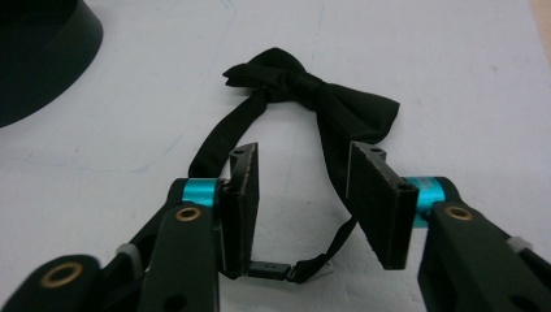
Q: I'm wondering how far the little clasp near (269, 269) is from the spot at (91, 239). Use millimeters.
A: approx 101 mm
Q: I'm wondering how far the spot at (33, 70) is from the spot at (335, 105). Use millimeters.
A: approx 218 mm
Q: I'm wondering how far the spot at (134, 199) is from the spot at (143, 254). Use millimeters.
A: approx 100 mm
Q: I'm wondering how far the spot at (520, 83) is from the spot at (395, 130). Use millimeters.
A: approx 69 mm
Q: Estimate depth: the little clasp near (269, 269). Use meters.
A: Roughly 0.12 m from the viewpoint.
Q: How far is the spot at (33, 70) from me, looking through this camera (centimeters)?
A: Roughly 20 cm from the viewpoint.
